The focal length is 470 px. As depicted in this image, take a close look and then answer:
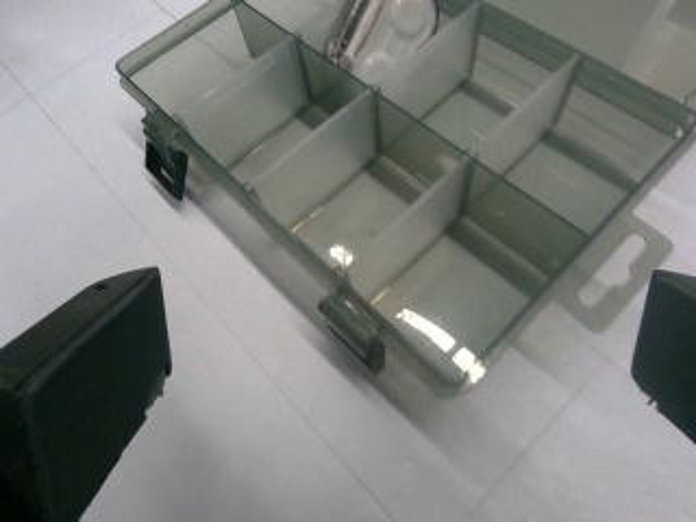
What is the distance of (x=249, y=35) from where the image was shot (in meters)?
0.234

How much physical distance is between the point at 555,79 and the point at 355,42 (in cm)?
8.2

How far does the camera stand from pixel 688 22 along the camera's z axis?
0.231 metres

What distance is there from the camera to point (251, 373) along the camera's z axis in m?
0.182

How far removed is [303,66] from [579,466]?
192 millimetres

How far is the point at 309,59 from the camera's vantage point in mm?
203

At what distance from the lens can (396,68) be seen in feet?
0.602

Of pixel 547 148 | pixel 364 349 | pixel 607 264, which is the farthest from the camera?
pixel 547 148

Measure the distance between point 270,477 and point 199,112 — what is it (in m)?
0.142

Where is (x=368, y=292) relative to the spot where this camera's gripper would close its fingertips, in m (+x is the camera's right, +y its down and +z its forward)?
(-0.003, 0.005, 0.065)

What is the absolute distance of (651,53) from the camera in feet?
0.743

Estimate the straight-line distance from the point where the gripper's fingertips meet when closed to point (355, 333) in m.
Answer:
0.045

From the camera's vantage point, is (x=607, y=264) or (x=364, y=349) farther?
(x=607, y=264)

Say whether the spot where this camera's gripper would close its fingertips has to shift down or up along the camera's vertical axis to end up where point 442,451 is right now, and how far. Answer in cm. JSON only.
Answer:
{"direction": "down", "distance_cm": 5.9}

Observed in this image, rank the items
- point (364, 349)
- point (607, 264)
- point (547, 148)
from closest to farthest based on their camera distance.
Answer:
point (364, 349) < point (607, 264) < point (547, 148)

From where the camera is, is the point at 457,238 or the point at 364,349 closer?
the point at 364,349

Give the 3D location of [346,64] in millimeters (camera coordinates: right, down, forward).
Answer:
(0, -83, 200)

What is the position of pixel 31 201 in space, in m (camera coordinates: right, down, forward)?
(-0.156, -0.029, 0.234)

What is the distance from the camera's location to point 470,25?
7.84 inches

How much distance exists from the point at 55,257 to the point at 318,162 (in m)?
0.132

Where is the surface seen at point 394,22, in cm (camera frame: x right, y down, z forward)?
(2.0, -10.3, 20.4)

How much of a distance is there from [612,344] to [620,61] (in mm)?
144

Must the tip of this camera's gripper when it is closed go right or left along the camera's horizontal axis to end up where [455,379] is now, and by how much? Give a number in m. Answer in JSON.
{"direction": "right", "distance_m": 0.020}

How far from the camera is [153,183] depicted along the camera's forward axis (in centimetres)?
22.9

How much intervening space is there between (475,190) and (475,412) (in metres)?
0.080

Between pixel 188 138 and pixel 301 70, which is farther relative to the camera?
pixel 301 70

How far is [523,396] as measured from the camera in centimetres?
16.6
